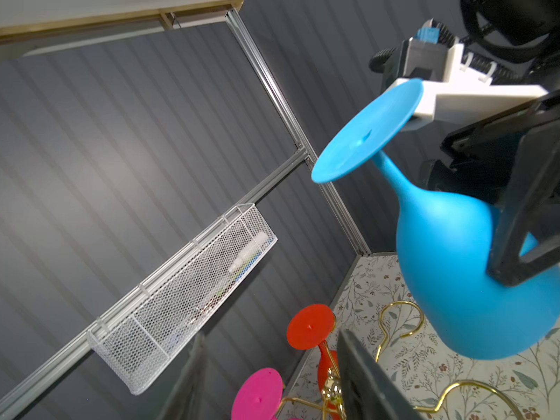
> Sideways adjustment for the rack located at <139, 346>, in cm? A rough figure will do.
Left: 22 cm.
> How much further along its pointing direction must the tool tip go to reach the level of the rack located at <139, 346>, in cm? A rough figure will do.
20 cm.
